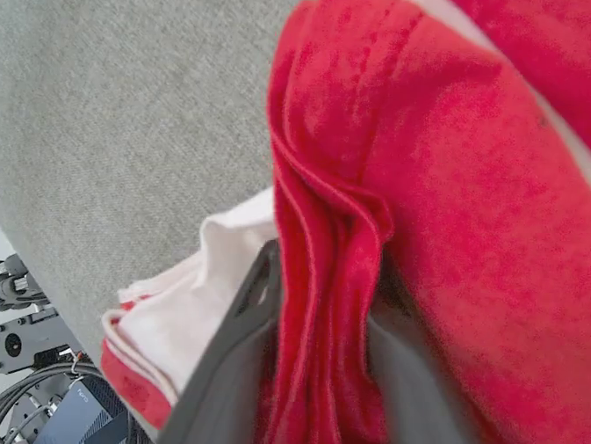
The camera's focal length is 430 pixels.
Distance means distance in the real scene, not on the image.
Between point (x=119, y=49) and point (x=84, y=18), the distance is 0.02 m.
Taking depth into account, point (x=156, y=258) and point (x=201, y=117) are 0.05 m apart.
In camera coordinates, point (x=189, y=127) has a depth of 0.12 m.
